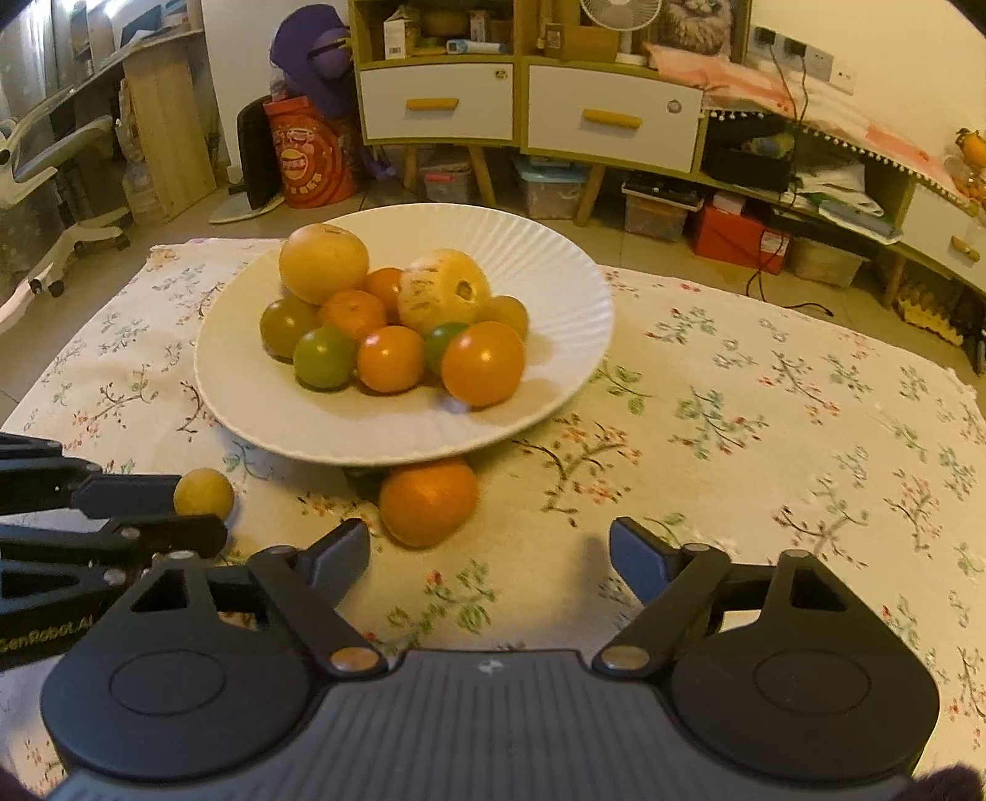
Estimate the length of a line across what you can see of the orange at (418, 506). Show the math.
Physical span: about 3.6 cm
Opposite edges: (380, 513), (478, 496)
Span in pixels = sqrt((478 - 380)^2 + (513 - 496)^2) = 99 px
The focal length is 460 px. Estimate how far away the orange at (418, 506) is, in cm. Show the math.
Distance from the camera = focal length * physical span / span in pixels = 460 * 3.6 / 99 = 16.7 cm
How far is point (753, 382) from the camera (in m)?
0.226
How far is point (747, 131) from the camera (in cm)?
69.0
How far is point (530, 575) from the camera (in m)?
0.161
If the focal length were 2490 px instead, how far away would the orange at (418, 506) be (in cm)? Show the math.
Distance from the camera = focal length * physical span / span in pixels = 2490 * 3.6 / 99 = 90.5 cm
